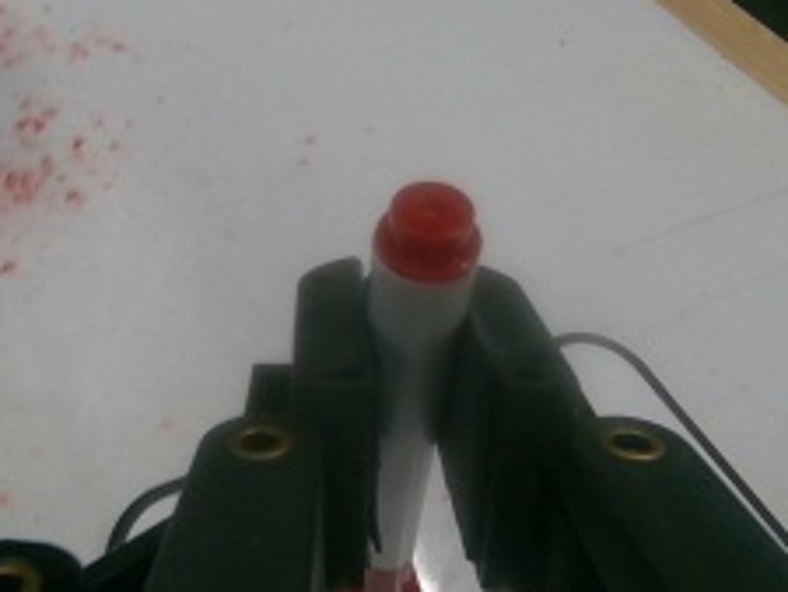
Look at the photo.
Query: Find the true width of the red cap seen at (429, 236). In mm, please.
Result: approximately 11 mm
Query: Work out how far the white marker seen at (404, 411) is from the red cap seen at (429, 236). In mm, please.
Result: approximately 26 mm
